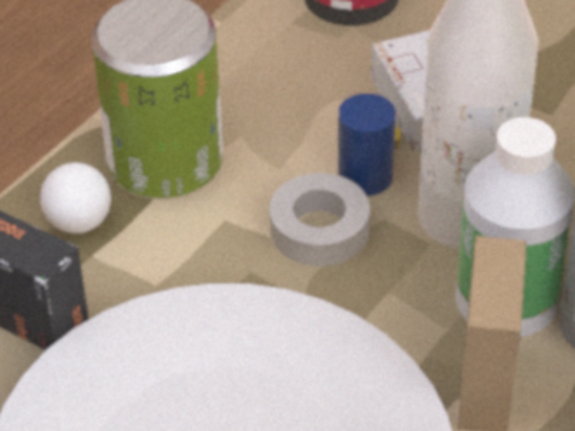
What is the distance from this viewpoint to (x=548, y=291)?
966 millimetres

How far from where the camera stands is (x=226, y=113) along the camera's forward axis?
44.09 inches

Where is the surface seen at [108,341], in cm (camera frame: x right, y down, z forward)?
(-10.2, 7.2, 96.8)

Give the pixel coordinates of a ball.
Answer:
(75, 198)

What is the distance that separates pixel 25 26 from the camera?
2.366 metres

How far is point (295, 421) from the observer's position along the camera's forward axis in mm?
939

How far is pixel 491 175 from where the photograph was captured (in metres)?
0.924

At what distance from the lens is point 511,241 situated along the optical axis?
91.5cm

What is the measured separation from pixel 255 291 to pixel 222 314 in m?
0.024

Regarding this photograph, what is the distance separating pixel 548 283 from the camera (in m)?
0.960

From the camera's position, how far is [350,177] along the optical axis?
41.61 inches

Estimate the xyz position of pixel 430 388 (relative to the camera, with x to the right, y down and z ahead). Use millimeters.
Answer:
(78, 94, 939)

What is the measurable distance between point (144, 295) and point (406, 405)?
17.6 centimetres

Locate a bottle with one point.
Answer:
(475, 59)
